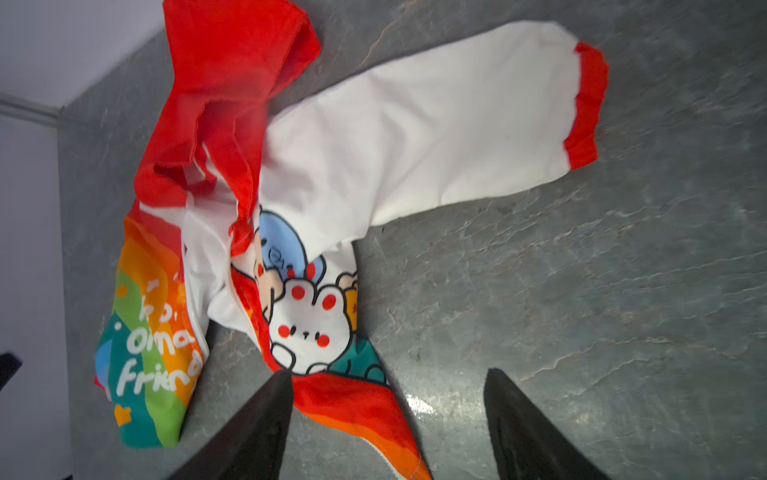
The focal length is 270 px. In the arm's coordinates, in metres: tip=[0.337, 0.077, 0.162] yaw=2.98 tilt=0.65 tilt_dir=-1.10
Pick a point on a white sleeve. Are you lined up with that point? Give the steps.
White sleeve: at (446, 127)
Where the gripper would land if it went straight down: (456, 299)
Error right in the image ≈ -0.002 m
Error up in the image ≈ 0.133 m
Image right, in the arm's axes = (cos(yaw), sin(yaw)) = (cos(2.98), sin(2.98)) = (-0.987, 0.161)
Image up, in the arm's axes = (-sin(yaw), cos(yaw)) = (-0.161, -0.987)
Move = error right × image right + error up × image up = -0.002 × (-0.987, 0.161) + 0.133 × (-0.161, -0.987) = (-0.019, -0.132) m
Target = tip + move = (0.337, 0.077) + (-0.019, -0.132) = (0.318, -0.055) m
Length of the move = √((-0.019)² + (-0.132)²) = 0.133 m
Lined up (within 0.02 m)? 0.133 ≥ 0.02, so no
